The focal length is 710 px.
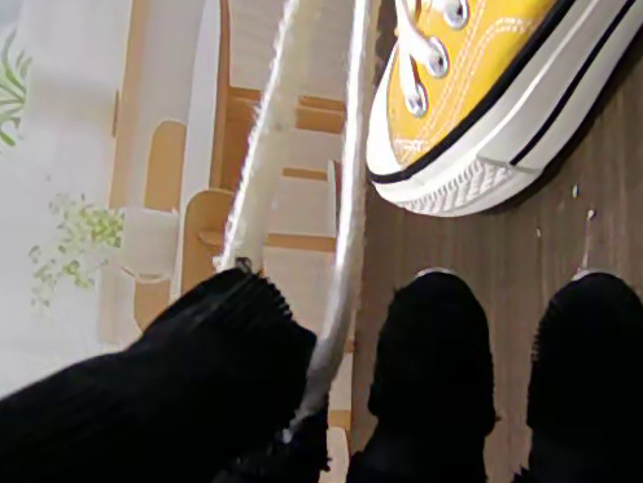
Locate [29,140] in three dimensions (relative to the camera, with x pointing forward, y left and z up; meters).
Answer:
(0.435, 0.173, 0.059)

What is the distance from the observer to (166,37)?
0.476m

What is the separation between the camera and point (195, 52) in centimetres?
47.9

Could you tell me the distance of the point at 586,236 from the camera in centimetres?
18.0

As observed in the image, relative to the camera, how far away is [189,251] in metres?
0.444

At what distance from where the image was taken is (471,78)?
182mm

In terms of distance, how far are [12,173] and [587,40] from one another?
14.18 inches

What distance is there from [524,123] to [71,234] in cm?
32.0

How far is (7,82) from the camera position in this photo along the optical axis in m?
0.439

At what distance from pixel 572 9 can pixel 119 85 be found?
14.07 inches

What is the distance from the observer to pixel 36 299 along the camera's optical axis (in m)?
0.418

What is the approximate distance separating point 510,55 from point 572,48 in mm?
14

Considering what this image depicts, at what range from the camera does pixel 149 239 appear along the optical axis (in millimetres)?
439

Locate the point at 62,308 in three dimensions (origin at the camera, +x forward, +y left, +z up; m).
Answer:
(0.420, 0.149, -0.039)

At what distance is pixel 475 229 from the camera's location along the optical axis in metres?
0.249

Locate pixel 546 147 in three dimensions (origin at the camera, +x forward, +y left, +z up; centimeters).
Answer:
(18.9, -6.1, 2.5)

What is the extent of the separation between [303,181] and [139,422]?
40.5cm
